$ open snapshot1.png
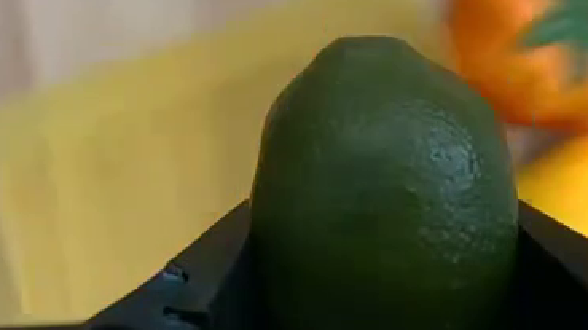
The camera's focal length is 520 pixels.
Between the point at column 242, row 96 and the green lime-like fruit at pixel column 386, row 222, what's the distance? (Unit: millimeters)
approximately 179 mm
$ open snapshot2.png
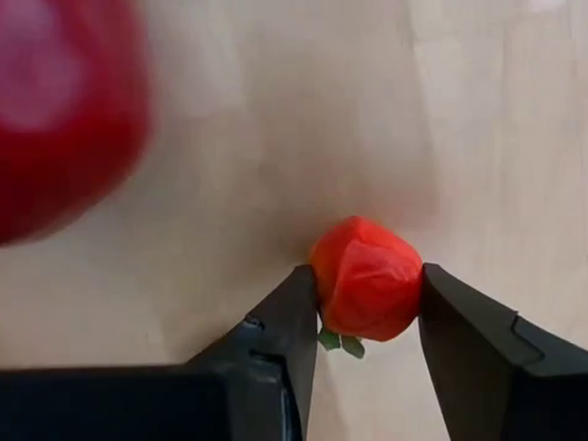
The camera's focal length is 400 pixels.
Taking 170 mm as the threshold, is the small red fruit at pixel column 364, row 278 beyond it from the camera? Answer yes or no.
no
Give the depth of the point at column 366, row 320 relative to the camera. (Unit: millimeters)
approximately 98 mm
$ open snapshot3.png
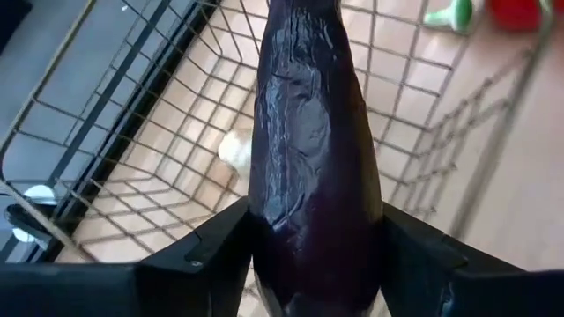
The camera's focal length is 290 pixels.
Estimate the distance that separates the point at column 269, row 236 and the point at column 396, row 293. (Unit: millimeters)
approximately 41 mm
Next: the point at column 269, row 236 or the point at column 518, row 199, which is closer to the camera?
the point at column 269, row 236
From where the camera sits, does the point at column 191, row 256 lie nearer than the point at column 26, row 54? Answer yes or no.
yes
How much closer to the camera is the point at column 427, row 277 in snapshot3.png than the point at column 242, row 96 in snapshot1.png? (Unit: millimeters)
181 mm
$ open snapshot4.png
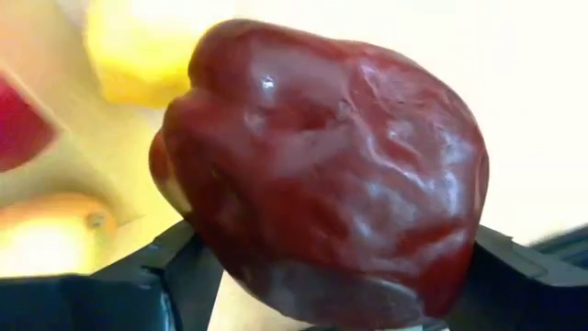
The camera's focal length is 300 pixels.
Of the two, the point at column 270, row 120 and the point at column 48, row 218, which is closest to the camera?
the point at column 270, row 120
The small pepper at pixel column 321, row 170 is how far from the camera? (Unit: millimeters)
approximately 64 mm
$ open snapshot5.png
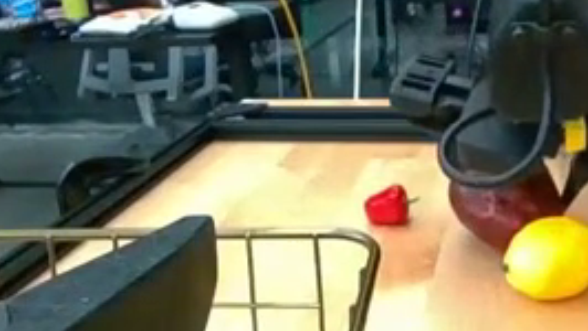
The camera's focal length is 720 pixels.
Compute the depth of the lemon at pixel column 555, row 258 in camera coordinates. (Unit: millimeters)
approximately 429 mm
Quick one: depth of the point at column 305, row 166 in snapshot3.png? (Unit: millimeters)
approximately 79 mm
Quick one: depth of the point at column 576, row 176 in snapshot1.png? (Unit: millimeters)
approximately 175 mm
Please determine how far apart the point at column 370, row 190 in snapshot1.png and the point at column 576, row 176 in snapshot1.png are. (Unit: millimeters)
approximately 128 mm
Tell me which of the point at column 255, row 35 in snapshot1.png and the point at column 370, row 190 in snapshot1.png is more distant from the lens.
the point at column 255, row 35 in snapshot1.png
